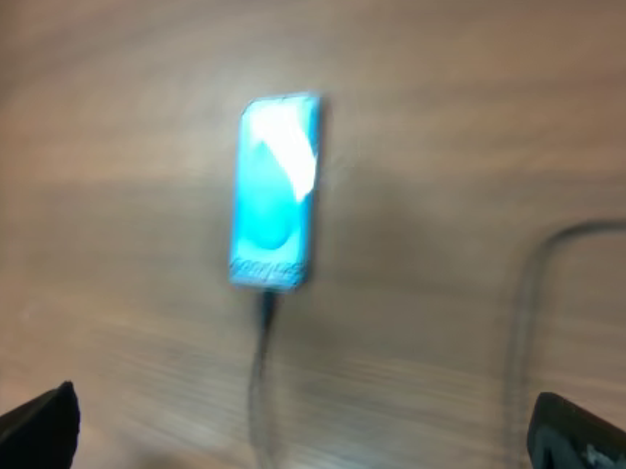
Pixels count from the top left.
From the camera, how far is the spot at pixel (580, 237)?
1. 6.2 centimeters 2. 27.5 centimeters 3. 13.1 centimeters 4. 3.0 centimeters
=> 2
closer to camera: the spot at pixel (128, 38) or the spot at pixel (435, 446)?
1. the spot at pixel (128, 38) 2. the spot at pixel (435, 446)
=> 2
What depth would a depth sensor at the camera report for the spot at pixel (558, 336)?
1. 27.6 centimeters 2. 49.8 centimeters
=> 1
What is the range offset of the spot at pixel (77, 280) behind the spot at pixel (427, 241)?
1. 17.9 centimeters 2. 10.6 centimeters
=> 1
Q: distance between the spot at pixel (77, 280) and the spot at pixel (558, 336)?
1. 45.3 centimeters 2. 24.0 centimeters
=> 1
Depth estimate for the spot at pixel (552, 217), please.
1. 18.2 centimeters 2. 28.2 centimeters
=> 2
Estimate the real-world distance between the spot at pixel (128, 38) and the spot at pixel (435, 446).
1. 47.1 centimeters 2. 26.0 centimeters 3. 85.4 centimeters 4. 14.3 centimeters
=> 1
